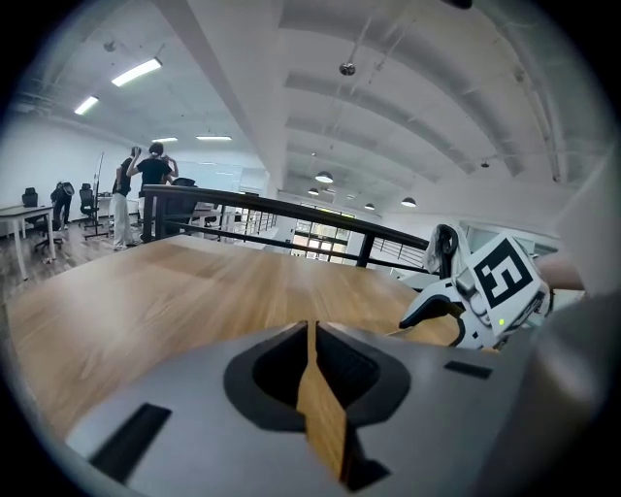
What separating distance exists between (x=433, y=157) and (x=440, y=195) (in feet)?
4.349

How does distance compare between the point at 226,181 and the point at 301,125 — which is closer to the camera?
the point at 301,125

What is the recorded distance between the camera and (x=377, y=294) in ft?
1.569

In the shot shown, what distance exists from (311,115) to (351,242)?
4.565 m

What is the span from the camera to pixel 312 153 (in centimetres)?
453.9

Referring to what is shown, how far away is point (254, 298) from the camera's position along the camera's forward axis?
320mm

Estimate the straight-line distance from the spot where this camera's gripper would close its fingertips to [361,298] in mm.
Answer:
368

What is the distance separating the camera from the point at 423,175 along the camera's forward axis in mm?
3850

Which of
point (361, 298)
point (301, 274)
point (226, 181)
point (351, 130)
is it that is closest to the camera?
point (361, 298)

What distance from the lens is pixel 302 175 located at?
573.0 cm

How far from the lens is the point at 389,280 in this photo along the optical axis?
67.9cm

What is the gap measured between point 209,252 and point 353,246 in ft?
18.864

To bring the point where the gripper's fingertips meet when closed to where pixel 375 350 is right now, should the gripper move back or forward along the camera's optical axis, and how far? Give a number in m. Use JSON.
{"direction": "back", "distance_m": 0.051}

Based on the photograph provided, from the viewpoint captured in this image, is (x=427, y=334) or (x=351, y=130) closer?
(x=427, y=334)

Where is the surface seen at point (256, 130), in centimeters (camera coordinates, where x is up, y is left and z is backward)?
(205.5, 92.7, -204.7)

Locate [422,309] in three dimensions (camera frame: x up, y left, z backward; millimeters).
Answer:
(-92, -172, -183)

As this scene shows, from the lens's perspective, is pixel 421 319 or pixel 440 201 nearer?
pixel 421 319

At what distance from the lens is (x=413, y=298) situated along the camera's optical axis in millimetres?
498

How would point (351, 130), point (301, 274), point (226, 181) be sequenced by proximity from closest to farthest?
point (301, 274), point (351, 130), point (226, 181)

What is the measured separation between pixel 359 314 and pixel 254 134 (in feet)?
9.736

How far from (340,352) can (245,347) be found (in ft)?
0.170

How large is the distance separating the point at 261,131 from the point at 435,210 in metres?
5.354

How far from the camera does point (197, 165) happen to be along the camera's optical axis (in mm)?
4235

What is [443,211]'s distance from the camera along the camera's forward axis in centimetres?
354.3

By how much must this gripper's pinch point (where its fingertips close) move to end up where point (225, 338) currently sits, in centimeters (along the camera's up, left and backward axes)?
(-8.9, 14.2, -8.3)

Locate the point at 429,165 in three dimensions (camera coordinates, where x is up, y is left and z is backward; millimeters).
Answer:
(2526, -3599, -3344)

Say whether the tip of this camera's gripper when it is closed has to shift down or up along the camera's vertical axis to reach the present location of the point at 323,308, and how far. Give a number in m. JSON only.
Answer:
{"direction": "down", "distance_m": 0.092}
